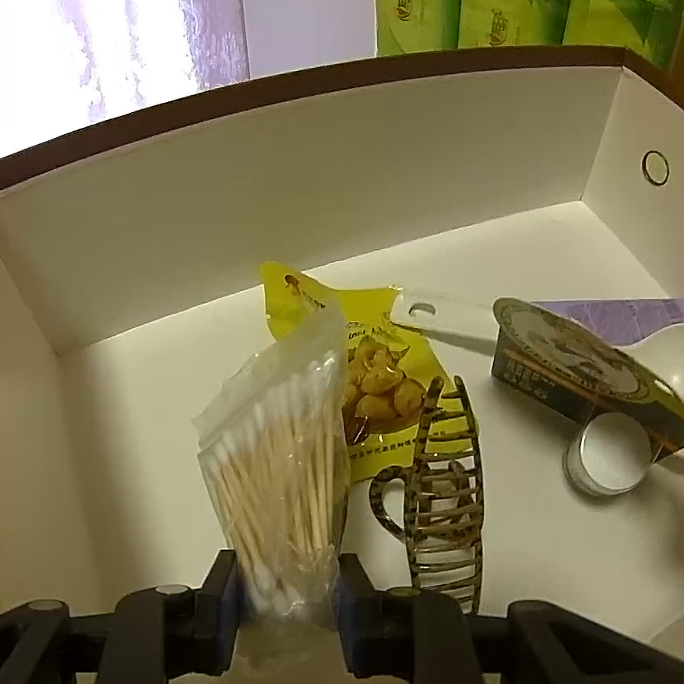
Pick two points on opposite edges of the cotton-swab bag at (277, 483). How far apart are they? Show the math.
Actual span ≈ 3.8 cm
Edge pixels: (205, 484), (349, 483)
Apparent span = √((349 − 205)² + (484 − 483)²) = 144 px
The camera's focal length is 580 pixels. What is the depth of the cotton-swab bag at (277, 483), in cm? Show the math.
Distance = focal length × actual span ÷ apparent span = 580 × 3.8 ÷ 144 = 15.3 cm
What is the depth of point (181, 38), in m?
1.052
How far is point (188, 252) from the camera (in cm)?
26.0
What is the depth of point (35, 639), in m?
0.079
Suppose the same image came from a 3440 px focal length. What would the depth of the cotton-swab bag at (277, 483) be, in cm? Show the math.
Distance = focal length × actual span ÷ apparent span = 3440 × 3.8 ÷ 144 = 90.8 cm
